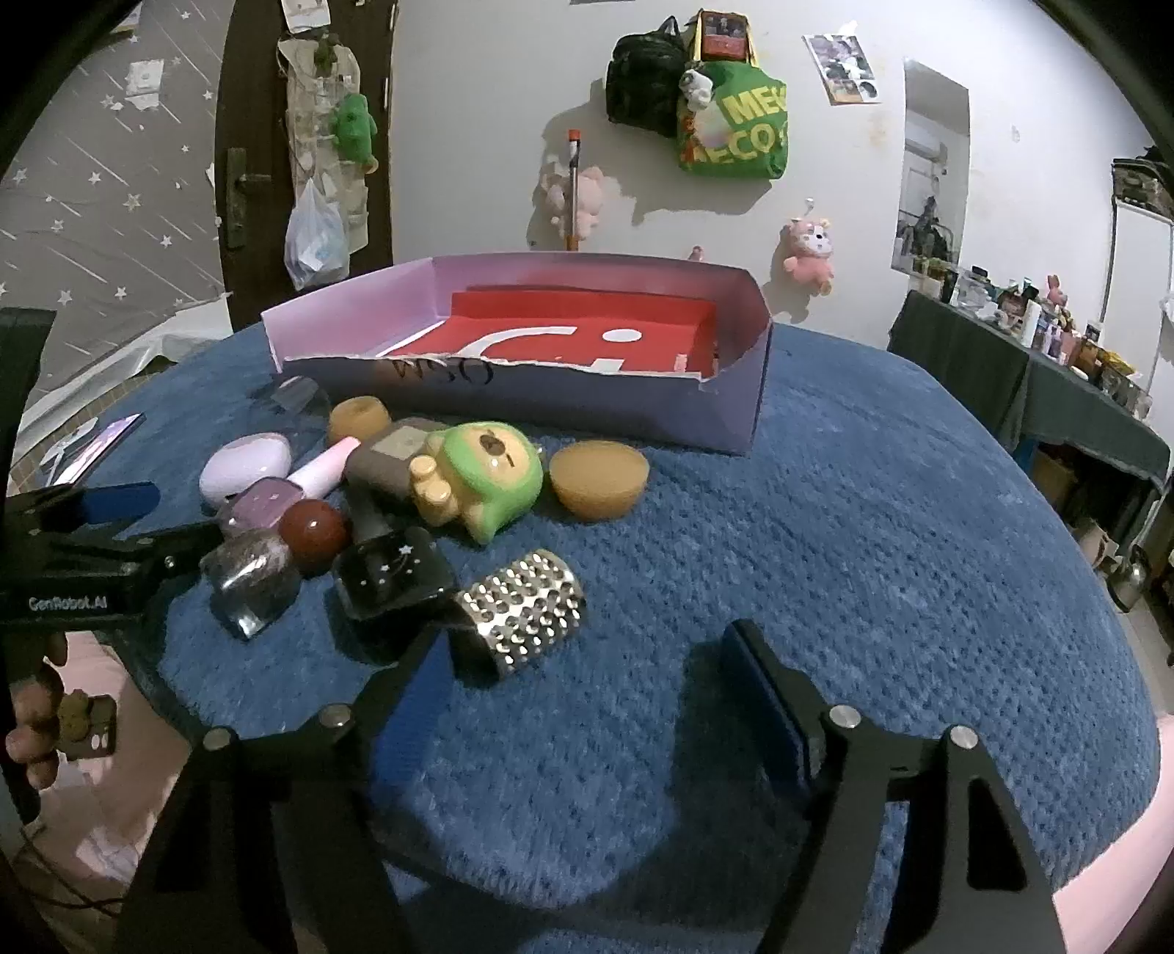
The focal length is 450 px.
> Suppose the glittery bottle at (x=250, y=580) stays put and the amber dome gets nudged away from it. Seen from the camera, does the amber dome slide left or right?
Right
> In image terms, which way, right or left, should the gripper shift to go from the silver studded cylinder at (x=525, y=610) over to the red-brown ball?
Left
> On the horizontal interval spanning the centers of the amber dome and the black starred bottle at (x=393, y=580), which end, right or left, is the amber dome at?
Right
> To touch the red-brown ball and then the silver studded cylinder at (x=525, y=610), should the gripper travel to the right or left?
Right
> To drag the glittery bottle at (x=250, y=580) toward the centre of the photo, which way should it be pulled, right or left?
Right
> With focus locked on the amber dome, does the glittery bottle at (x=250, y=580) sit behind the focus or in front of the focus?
In front of the focus
